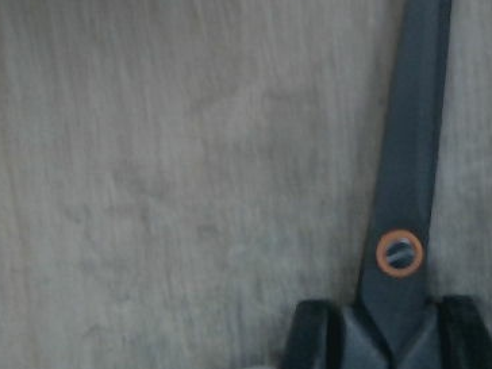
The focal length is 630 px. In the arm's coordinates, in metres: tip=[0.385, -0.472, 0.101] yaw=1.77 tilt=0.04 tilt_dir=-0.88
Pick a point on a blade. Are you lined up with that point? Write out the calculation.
Blade: pixel (421, 81)
Where the gripper would land: (381, 334)
Gap right in the picture ≈ 0.008 m
Gap up in the picture ≈ 0.066 m
Picture right, in the arm's axes = (cos(yaw), sin(yaw)) = (cos(1.77), sin(1.77)) = (-0.198, 0.980)
Picture up, in the arm's axes = (-sin(yaw), cos(yaw)) = (-0.980, -0.198)
Move = gap right × picture right + gap up × picture up = 0.008 × (-0.198, 0.980) + 0.066 × (-0.980, -0.198) = (-0.066, -0.005) m
Target = tip + move = (0.385, -0.472) + (-0.066, -0.005) = (0.319, -0.477) m
Length of the move = √((-0.066)² + (-0.005)²) = 0.066 m
Lined up (within 0.02 m)? 0.066 ≥ 0.02, so no
